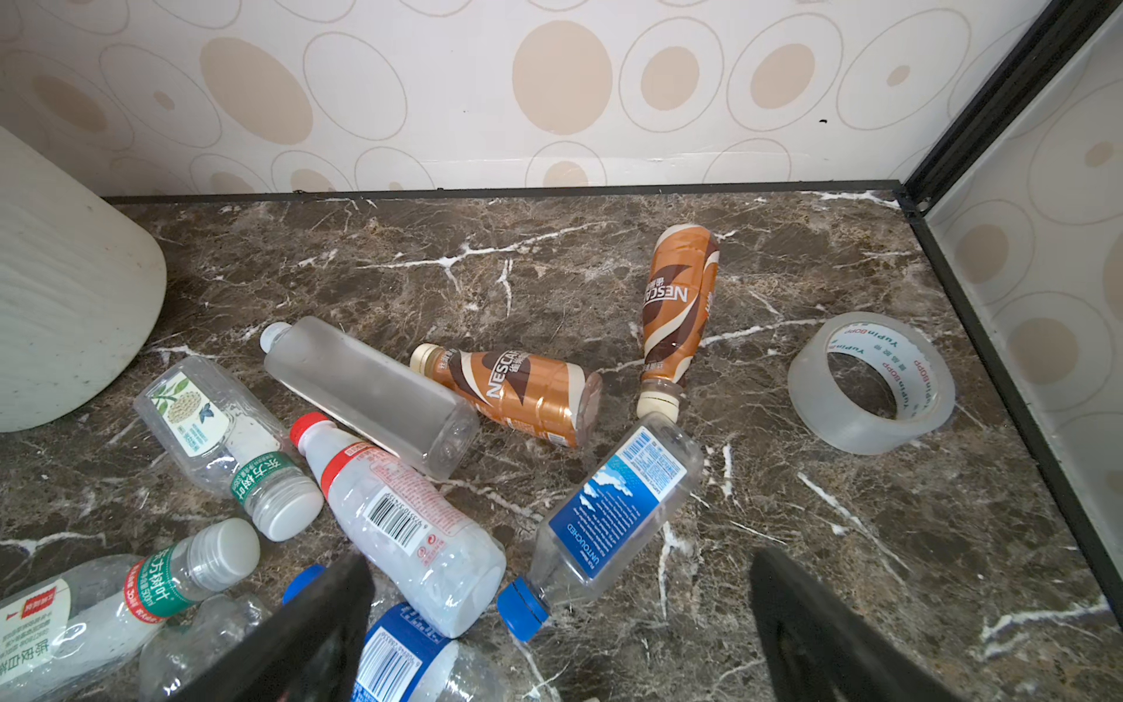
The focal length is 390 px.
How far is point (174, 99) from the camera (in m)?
0.438
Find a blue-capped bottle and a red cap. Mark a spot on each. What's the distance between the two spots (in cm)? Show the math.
Blue-capped bottle: at (614, 513), depth ≈ 24.8 cm
Red cap: at (313, 417), depth ≈ 32.2 cm
Difference in the image plane ≈ 24.1 cm
Depth difference = 32.2 - 24.8 = 7.4 cm
Distance = sqrt(difference in the image plane^2 + depth difference^2) = sqrt(24.1^2 + 7.4^2) = 25.2 cm
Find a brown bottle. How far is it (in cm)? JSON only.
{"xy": [536, 393], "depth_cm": 28.4}
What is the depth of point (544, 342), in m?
0.375
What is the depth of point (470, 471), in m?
0.321
